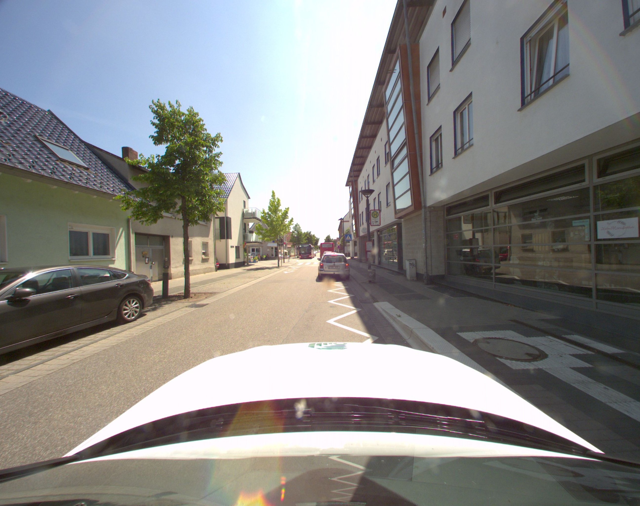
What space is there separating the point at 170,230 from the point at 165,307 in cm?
1018

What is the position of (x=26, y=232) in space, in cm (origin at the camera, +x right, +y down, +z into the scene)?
(-957, -60, 768)

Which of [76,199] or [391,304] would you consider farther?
[76,199]

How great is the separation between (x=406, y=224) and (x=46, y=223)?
47.6 ft

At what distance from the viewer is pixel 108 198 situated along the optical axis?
9857 millimetres

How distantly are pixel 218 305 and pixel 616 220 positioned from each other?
925 cm

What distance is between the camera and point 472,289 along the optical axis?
728 cm

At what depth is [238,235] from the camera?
27537 millimetres

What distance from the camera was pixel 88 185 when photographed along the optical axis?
888 cm

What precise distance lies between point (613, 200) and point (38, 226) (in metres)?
20.1

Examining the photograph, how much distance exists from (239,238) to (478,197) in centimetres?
2491

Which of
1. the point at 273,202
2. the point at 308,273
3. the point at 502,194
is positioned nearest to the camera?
the point at 502,194

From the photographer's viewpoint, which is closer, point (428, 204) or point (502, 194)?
point (502, 194)

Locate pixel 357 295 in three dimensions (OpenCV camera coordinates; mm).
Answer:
(1140, 1486, 8294)

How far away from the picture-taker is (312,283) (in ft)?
37.0

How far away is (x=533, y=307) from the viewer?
509 cm

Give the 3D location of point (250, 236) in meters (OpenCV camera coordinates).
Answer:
(-9.13, -1.82, 29.40)

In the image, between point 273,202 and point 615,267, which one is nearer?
point 615,267

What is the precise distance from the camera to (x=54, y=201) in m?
8.56

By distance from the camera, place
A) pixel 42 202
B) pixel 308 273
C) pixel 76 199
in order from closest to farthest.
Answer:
1. pixel 42 202
2. pixel 76 199
3. pixel 308 273

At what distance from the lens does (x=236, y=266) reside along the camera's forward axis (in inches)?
1056

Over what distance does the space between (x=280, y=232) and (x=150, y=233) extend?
49.0ft

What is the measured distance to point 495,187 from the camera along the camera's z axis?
7.06m
